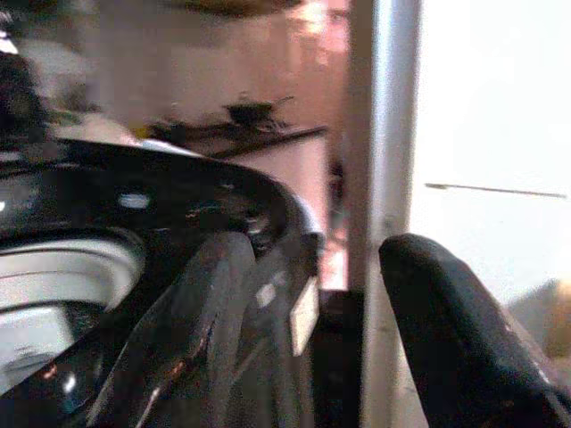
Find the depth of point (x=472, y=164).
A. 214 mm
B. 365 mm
B. 365 mm
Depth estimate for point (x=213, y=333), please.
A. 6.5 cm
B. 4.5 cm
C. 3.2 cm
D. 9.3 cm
A. 6.5 cm
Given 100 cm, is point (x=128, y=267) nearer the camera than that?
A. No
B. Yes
B. Yes
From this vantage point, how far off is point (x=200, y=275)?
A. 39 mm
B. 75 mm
B. 75 mm
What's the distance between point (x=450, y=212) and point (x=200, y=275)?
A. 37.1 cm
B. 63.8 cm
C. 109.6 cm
A. 37.1 cm
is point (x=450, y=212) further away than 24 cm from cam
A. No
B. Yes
B. Yes
